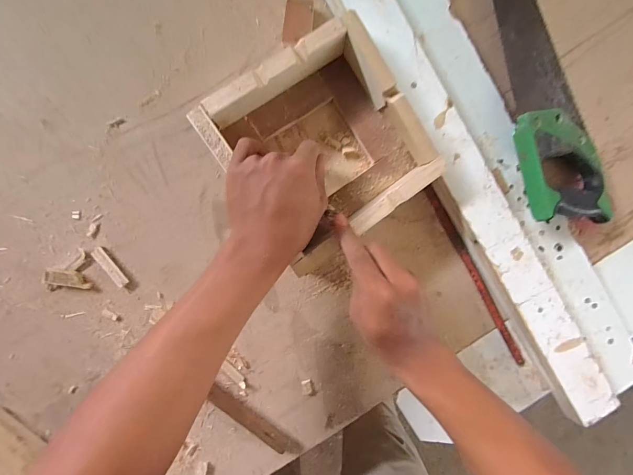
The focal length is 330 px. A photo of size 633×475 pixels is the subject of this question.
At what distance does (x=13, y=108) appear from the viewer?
0.377 metres

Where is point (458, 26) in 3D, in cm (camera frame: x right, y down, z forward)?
(16.6, -24.6, 38.3)

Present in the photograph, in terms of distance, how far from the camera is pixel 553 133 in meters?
0.377

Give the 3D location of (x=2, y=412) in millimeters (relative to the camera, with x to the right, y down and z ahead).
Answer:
(-368, 205, 393)

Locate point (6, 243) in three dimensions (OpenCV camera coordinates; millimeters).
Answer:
(-357, 7, 386)

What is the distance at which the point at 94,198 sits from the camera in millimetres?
387

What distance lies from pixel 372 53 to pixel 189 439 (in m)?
0.498

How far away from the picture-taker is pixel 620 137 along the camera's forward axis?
42.1cm

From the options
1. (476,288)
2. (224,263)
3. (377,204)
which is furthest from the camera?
(476,288)

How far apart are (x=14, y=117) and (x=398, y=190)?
1.430 ft

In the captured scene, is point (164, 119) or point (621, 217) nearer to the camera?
point (164, 119)

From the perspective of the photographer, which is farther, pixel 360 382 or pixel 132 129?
pixel 360 382

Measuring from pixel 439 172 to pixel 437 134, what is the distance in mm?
55

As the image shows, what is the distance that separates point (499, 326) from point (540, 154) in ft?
0.722

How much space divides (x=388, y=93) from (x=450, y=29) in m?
0.130

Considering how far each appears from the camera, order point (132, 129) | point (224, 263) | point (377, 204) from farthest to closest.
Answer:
1. point (132, 129)
2. point (377, 204)
3. point (224, 263)

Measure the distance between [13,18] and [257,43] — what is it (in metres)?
0.268

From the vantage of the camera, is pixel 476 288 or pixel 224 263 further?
pixel 476 288

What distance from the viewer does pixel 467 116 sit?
391mm

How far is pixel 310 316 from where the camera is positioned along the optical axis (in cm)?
41.7

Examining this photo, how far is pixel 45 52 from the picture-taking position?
14.83 inches

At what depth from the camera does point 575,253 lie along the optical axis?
41.0 cm

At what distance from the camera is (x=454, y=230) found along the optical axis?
16.45 inches
